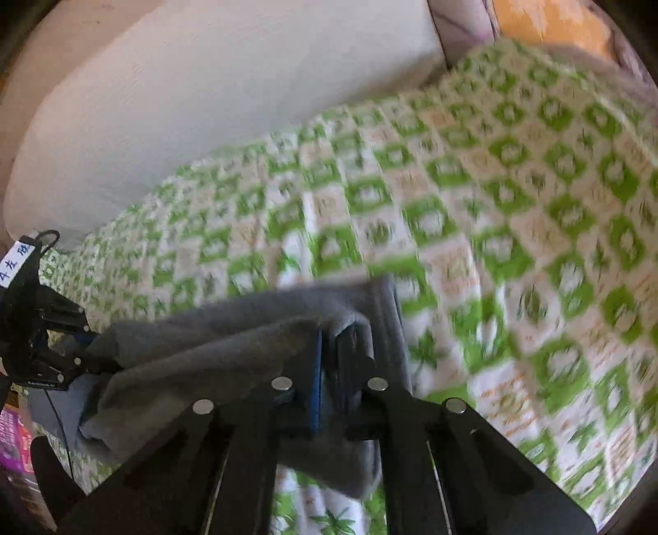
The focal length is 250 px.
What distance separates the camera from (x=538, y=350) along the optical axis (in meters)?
0.11

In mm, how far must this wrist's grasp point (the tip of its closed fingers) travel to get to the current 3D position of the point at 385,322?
40

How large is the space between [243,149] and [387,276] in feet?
1.00

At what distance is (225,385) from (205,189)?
0.878 feet

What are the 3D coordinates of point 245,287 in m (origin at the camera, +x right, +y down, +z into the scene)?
(-0.067, 0.012, 0.199)

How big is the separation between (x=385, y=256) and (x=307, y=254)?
6.1 centimetres

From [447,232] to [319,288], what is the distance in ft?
0.34

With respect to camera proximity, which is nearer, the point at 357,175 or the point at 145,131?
the point at 357,175

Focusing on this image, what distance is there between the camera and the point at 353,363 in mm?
91

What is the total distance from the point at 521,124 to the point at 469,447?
0.961ft

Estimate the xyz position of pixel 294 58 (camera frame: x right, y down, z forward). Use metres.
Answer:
(-0.054, -0.344, 0.296)

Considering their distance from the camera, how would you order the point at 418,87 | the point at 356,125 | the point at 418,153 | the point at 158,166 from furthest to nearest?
the point at 158,166, the point at 418,87, the point at 356,125, the point at 418,153

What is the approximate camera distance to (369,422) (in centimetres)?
6.6

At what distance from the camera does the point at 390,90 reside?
1.109 feet

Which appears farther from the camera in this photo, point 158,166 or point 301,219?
point 158,166

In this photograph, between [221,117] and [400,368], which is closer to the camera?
[400,368]

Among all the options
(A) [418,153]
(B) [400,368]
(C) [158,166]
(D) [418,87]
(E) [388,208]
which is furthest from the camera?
(C) [158,166]

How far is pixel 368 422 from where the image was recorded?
0.07 metres

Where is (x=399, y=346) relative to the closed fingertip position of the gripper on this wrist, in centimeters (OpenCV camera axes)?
(4.1, 0.7, 1.1)

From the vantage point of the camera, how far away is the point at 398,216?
7.58 inches

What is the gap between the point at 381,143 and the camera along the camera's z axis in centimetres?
24.9

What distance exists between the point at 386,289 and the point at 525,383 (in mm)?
109

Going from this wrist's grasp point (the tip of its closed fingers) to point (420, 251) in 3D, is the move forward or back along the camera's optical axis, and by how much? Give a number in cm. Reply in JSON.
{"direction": "forward", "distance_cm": 4.1}

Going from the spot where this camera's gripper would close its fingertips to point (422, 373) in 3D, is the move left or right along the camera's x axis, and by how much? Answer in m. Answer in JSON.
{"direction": "right", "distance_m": 0.053}

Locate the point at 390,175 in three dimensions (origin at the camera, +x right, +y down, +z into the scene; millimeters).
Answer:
(59, -92, 220)

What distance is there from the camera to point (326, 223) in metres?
0.21

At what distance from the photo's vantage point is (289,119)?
0.38m
